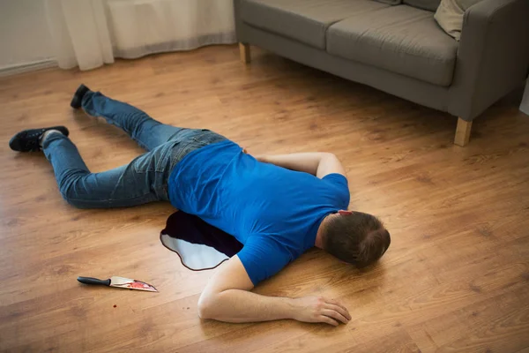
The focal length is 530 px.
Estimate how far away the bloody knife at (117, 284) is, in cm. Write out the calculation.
Opposite edges: (77, 277), (154, 286)
Actual size across the view ~ 26.8 cm
Apparent size = sqrt((154 - 77)**2 + (286 - 277)**2) = 78 px
Distance = focal length * actual size / apparent size = 530 * 26.8 / 78 = 182.1 cm
